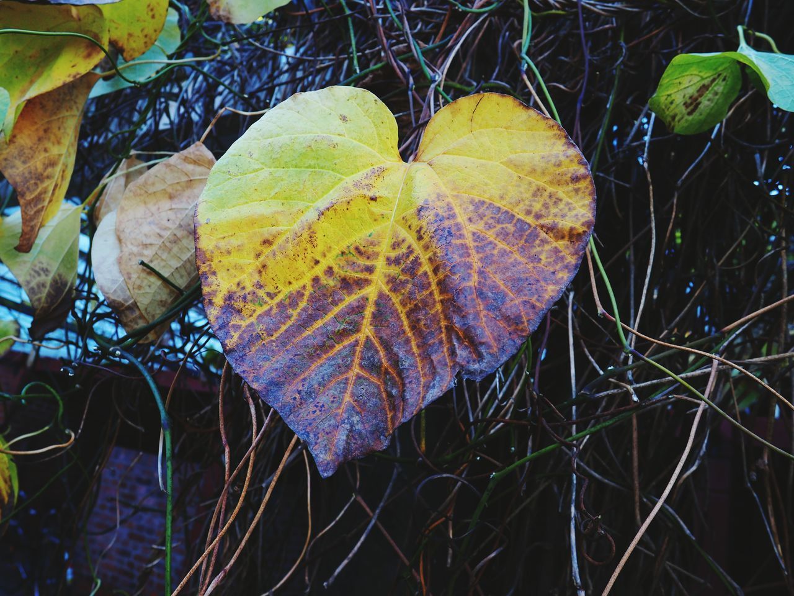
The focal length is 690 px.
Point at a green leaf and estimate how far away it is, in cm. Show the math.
Pixel: (143, 60)
Edges: (90, 96), (178, 28)
Size in the image = √((178 - 90)² + (96 - 28)²) = 111 px
Real size ≈ 5.0 cm
Depth = focal length · real size / size in the image = 690 · 5.0 / 111 = 31.1 cm
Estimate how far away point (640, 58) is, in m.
0.289
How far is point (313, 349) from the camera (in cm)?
17.5
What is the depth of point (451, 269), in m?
0.180
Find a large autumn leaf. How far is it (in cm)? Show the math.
Pixel: (383, 255)
Edges: (218, 334), (584, 159)
Size in the image = √((584 - 218)² + (334 - 159)²) = 406 px
Real size ≈ 10.6 cm
Depth = focal length · real size / size in the image = 690 · 10.6 / 406 = 18.0 cm
